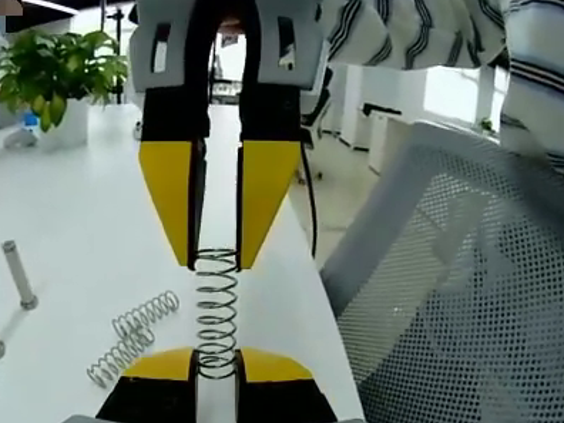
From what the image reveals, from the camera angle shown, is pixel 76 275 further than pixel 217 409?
Yes

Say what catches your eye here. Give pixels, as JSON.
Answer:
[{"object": "mesh chair", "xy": [487, 284]}, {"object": "spring", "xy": [218, 314]}]

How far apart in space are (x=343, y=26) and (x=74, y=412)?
30.7cm

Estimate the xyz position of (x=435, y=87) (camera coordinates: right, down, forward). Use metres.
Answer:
(2.351, -1.780, 3.790)

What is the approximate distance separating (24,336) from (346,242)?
28.2cm

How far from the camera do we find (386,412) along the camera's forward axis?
0.177 metres

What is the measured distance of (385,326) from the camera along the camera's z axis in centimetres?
23.1

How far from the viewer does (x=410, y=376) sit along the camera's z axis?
0.604 feet

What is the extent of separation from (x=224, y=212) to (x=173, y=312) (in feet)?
0.607

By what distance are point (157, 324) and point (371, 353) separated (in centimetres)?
17.3

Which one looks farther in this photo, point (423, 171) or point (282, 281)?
point (282, 281)

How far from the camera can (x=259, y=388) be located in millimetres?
74

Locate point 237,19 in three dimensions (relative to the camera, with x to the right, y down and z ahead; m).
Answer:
(-0.020, -0.103, 0.137)

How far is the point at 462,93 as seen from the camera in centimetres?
358.1

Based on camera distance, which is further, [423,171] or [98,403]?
[423,171]

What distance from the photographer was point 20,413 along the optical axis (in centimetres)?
9.2

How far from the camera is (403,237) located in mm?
243

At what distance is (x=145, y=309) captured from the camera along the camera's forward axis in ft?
0.628
